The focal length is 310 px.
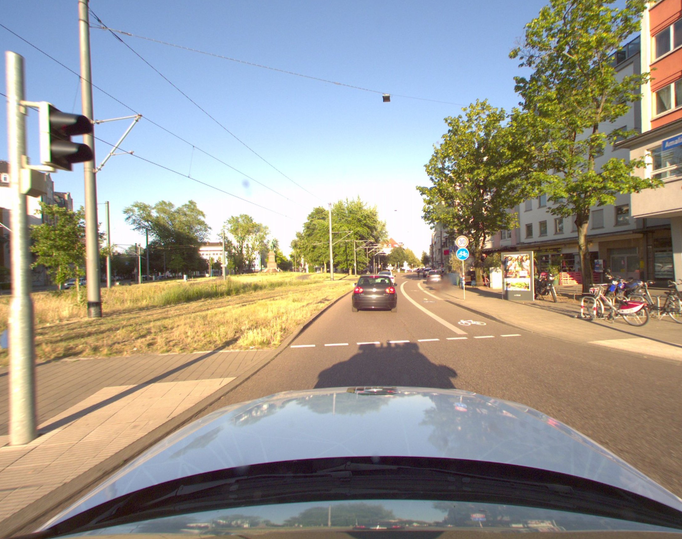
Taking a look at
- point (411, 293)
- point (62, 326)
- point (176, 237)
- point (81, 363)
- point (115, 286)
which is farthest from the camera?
point (176, 237)

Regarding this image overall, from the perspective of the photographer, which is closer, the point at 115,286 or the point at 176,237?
the point at 115,286

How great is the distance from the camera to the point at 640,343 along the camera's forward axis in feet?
19.1

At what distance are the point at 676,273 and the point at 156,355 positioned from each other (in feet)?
76.7

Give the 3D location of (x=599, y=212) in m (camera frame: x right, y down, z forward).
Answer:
(21.59, -4.72, 23.62)

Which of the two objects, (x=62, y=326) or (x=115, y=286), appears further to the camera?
(x=115, y=286)

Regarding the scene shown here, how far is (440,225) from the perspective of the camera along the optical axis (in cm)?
2545

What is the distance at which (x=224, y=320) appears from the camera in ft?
32.8

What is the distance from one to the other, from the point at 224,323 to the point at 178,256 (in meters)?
83.1

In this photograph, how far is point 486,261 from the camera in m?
24.6

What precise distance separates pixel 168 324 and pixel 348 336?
5.57 meters

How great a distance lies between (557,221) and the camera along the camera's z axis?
30.3 m

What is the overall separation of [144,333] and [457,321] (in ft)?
28.0

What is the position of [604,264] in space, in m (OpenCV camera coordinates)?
(21.29, -0.42, 22.79)

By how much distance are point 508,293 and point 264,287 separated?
17980 millimetres

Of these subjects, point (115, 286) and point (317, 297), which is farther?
point (115, 286)

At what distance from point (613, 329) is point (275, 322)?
869 cm

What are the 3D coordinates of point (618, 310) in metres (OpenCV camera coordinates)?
(7.75, 1.13, 7.87)

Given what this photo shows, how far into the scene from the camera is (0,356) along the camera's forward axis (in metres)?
6.68

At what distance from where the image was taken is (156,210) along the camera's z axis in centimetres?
7742

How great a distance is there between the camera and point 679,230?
48.2 feet

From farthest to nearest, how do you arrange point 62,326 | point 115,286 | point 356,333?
point 115,286
point 62,326
point 356,333

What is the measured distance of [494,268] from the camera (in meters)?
22.1
